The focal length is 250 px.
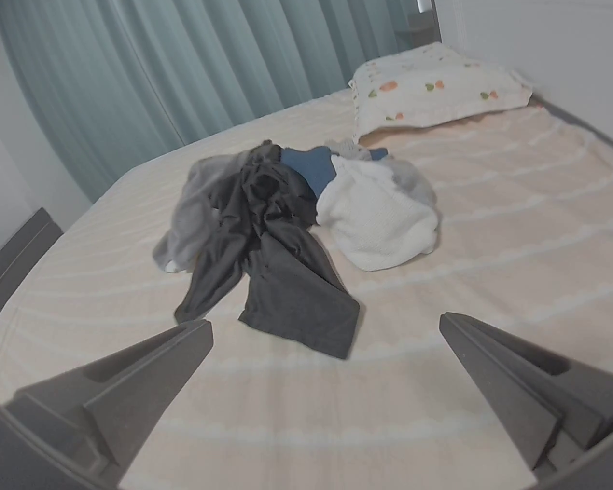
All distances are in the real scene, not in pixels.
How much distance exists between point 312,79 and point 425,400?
59.41 inches

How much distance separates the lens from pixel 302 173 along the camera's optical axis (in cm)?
39.1

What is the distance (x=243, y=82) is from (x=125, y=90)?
951mm

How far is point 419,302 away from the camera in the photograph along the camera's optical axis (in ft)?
0.838

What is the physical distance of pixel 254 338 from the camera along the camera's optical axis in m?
0.302

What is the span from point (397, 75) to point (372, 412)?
68.1 centimetres

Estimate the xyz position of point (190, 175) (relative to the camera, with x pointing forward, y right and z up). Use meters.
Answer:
(0.453, -0.229, 0.129)

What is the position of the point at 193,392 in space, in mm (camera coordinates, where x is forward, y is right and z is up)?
(273, -134, -181)

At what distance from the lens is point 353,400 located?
0.215m

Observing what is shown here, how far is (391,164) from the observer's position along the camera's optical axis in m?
0.346

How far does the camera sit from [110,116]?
59.02 inches

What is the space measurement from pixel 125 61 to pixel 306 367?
204.9 cm

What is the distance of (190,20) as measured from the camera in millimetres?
1006

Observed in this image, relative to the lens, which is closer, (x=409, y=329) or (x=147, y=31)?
(x=409, y=329)

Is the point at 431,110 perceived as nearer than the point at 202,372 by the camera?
No

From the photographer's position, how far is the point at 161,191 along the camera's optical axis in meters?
0.829

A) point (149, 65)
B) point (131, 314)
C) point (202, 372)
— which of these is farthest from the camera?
point (149, 65)

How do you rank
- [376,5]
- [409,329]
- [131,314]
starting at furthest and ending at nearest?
[376,5]
[131,314]
[409,329]

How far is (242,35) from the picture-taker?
3.521 ft

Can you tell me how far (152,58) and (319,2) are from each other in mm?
1120

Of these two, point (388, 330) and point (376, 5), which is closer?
point (388, 330)

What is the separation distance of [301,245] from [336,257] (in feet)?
0.169

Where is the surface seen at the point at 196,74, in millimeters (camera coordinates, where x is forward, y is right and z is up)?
(1260, -715, 1029)
